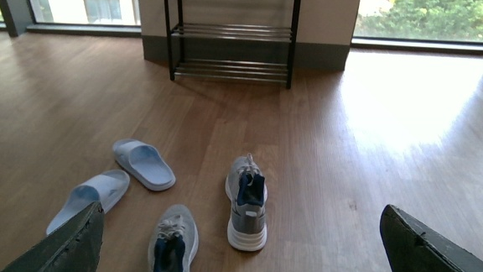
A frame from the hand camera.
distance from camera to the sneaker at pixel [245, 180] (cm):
67.7
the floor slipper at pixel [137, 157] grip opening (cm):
9.5
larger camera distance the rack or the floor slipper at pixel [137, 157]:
rack
